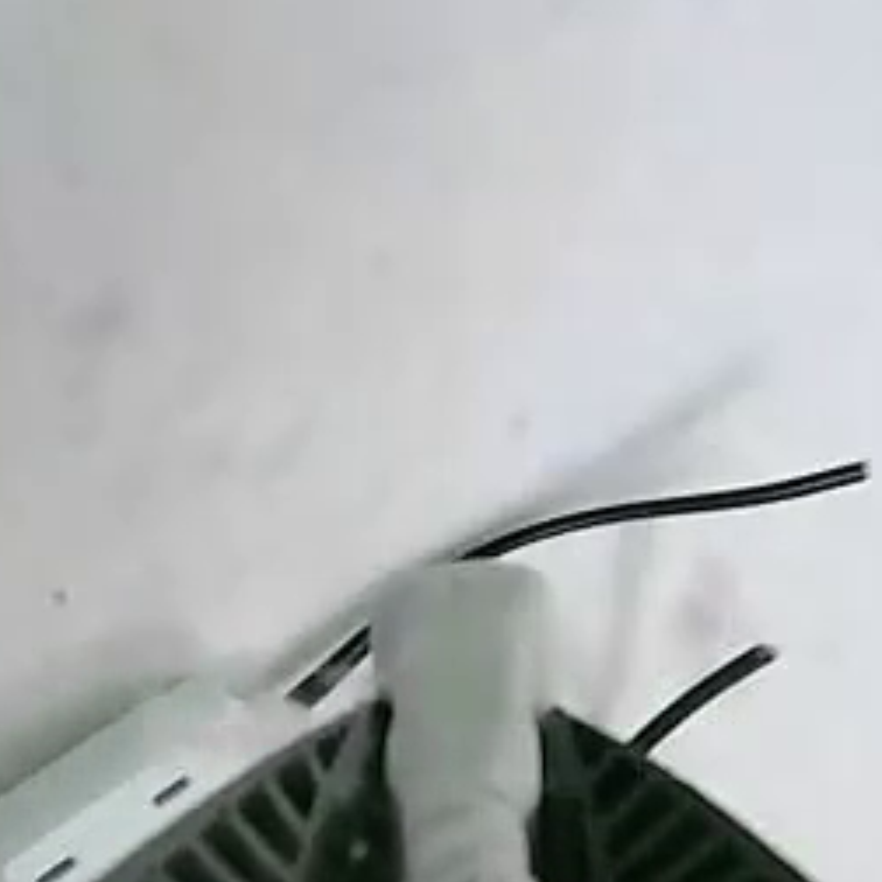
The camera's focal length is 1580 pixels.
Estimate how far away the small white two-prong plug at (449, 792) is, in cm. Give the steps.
Actual size ≈ 1.1 cm
Endpoints: (390, 792), (540, 792)
Apparent size = 540 - 390 = 150 px
Distance from the camera = focal length · actual size / apparent size = 1580 · 1.1 / 150 = 11.6 cm
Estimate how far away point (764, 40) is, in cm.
34.7
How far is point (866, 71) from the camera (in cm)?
36.2
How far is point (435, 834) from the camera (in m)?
0.111
